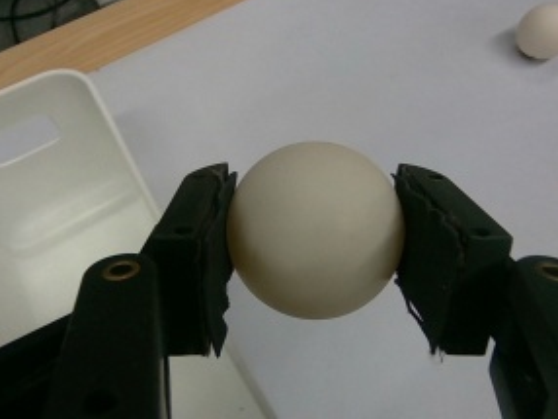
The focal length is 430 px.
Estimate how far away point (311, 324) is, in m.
0.24
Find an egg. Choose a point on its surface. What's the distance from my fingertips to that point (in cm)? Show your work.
Where the fingertips would meet: at (309, 213), depth ≈ 11.4 cm
Egg: at (551, 24), depth ≈ 30.2 cm
Ahead = object depth - fingertip depth = 30.2 - 11.4 = 18.8 cm
Right of the fingertips ≈ 19.0 cm
Down from the fingertips ≈ -12.4 cm
Distance = sqrt(ahead^2 + right^2 + down^2) = sqrt(18.8^2 + 19.0^2 + (-12.4)^2) = 29.5 cm
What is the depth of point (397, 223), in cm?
9.0
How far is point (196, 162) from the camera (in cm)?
29.6
